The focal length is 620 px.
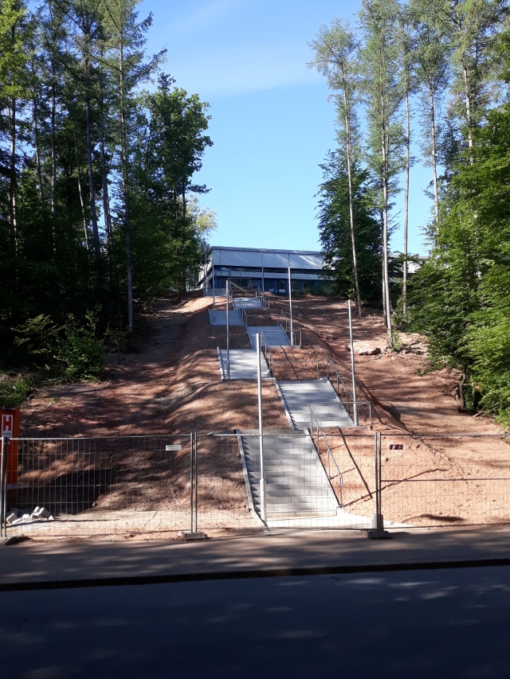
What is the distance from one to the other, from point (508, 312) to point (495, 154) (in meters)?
4.87

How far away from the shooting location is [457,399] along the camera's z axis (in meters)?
26.6

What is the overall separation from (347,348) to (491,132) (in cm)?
1735

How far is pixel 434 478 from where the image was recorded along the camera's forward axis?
591 inches

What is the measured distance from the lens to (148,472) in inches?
656

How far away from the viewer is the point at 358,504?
1414cm

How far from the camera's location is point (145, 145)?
5019cm

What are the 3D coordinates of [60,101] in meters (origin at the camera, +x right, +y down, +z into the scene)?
(-11.29, -13.87, 35.97)

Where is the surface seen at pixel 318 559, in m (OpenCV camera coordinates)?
(0.92, 3.21, 9.01)

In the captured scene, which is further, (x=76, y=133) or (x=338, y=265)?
(x=338, y=265)

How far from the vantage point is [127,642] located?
5.25 metres

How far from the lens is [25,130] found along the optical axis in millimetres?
37406

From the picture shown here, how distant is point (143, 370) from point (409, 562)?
2050 cm

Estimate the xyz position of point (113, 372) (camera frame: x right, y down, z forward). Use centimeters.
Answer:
(-615, 145, 2686)

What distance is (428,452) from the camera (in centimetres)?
1636

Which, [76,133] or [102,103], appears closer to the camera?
[102,103]

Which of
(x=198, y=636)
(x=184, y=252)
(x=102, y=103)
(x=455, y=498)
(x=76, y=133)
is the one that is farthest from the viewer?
(x=184, y=252)

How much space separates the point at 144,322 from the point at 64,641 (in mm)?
33855

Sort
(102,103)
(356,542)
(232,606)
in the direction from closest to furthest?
(232,606) < (356,542) < (102,103)

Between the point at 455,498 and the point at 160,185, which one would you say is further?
the point at 160,185

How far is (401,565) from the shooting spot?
8.66 metres

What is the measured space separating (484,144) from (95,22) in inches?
920

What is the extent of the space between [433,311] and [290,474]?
41.3 feet
